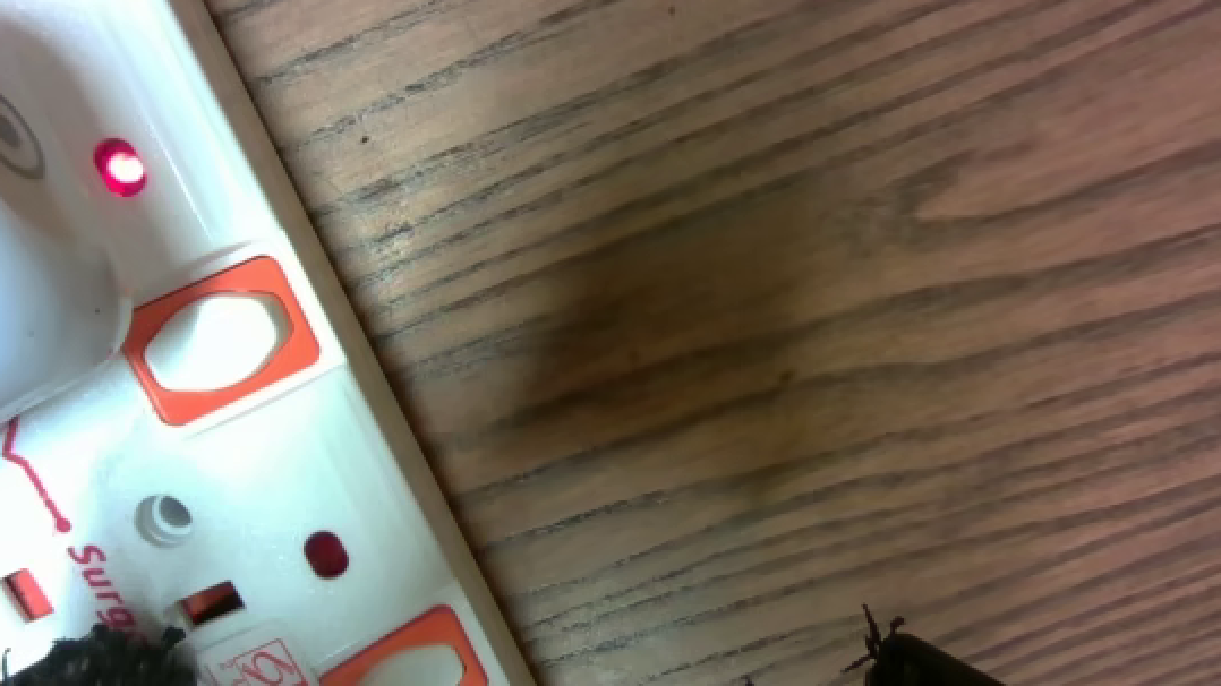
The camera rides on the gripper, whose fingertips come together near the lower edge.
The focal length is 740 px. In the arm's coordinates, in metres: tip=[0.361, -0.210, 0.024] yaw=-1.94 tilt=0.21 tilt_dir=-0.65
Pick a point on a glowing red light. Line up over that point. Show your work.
Glowing red light: at (118, 159)
Spot straight below the gripper: (506, 564)
Offset right in the image ~ -0.047 m
Offset up in the image ~ 0.064 m
Image right, in the arm's axes = (cos(yaw), sin(yaw)) = (cos(-1.94), sin(-1.94)) = (-0.361, -0.933)
Image up, in the arm's axes = (-sin(yaw), cos(yaw)) = (0.933, -0.361)
Move = offset right * image right + offset up * image up = -0.047 * (-0.361, -0.933) + 0.064 * (0.933, -0.361) = (0.077, 0.021) m
Goal = tip + move = (0.361, -0.210) + (0.077, 0.021) = (0.438, -0.189) m
Distance to move = sqrt(0.077**2 + 0.021**2) = 0.080 m
Lined up before moving (within 0.02 m)? 0.080 >= 0.02, so no
